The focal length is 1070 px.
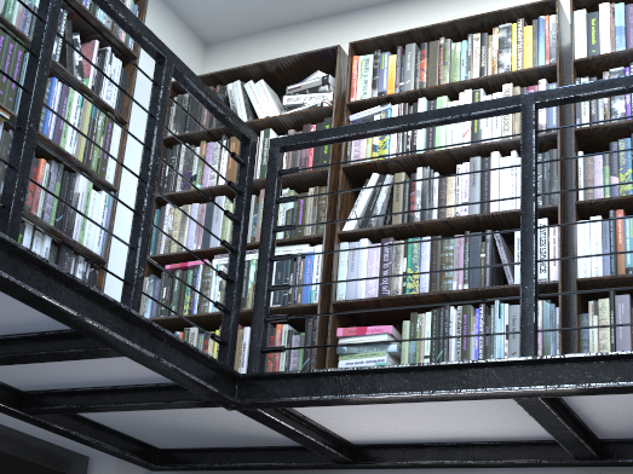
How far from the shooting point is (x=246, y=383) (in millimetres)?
3300

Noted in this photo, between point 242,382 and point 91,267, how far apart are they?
2.81 ft

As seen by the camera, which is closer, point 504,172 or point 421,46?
point 504,172

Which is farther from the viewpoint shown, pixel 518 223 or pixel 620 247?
pixel 518 223

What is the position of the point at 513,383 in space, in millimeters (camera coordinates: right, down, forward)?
(533, 399, 2933)

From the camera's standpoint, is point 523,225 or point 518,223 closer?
point 523,225

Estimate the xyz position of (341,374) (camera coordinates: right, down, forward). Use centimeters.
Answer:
(7, 41, 316)

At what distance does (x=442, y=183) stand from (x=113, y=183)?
4.03 feet

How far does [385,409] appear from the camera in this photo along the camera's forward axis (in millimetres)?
3483

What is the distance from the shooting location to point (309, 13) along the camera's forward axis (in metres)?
4.97

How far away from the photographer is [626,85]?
10.3 feet

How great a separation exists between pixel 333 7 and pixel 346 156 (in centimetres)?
95

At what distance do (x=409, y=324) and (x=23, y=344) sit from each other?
146 centimetres

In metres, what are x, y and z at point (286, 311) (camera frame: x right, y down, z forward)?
(-0.12, 0.29, 4.15)

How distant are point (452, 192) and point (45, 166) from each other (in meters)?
1.48

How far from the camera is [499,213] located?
3.88m

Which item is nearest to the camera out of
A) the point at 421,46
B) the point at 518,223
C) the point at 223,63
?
the point at 518,223

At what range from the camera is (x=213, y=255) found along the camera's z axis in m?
4.44

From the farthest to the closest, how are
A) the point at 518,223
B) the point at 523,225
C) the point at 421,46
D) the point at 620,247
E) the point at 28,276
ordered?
1. the point at 421,46
2. the point at 518,223
3. the point at 620,247
4. the point at 523,225
5. the point at 28,276

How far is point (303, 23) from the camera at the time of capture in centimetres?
504

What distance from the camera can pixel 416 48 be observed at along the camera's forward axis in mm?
4375

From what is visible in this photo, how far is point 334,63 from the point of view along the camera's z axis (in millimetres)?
4629

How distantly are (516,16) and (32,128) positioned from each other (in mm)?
2310
